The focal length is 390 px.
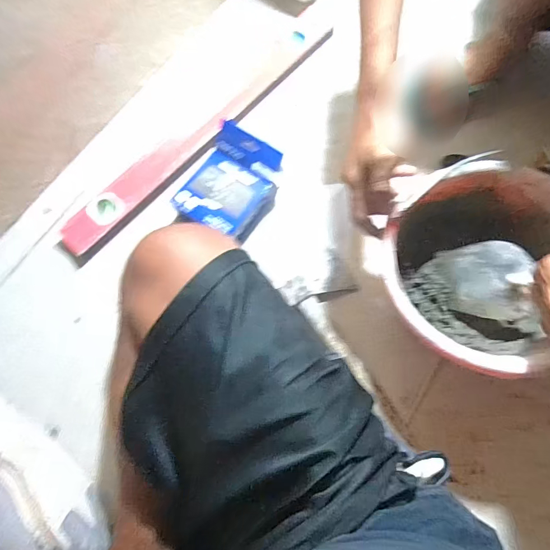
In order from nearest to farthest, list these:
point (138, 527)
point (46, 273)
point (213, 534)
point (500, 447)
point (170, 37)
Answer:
point (213, 534) → point (138, 527) → point (500, 447) → point (46, 273) → point (170, 37)

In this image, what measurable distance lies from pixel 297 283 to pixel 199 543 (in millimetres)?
323

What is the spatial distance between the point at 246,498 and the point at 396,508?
5.49 inches

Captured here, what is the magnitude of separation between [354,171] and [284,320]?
6.75 inches

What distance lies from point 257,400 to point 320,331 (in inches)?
7.21

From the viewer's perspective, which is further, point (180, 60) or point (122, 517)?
point (180, 60)

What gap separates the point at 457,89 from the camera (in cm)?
63.7

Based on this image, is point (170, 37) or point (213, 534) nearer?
point (213, 534)

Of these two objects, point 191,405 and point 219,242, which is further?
point 219,242

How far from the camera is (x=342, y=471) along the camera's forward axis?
1.174 feet

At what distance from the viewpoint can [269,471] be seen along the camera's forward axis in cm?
36.8

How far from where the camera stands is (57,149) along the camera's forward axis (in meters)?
0.637

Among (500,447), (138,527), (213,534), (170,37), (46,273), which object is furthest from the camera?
(170,37)

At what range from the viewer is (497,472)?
51.0 centimetres

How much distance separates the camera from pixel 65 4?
516 mm

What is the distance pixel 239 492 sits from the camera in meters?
0.371

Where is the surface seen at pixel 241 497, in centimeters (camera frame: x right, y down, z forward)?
(-3.1, 20.9, 37.0)

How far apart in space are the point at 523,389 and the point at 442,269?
0.672ft

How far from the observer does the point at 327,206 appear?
24.75 inches

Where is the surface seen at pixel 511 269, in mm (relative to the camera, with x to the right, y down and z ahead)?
(270, -7, 449)

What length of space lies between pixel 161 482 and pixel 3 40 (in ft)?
1.764

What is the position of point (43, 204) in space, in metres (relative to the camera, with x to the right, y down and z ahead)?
(-0.367, -0.113, 0.624)

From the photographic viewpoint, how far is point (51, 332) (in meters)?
0.564
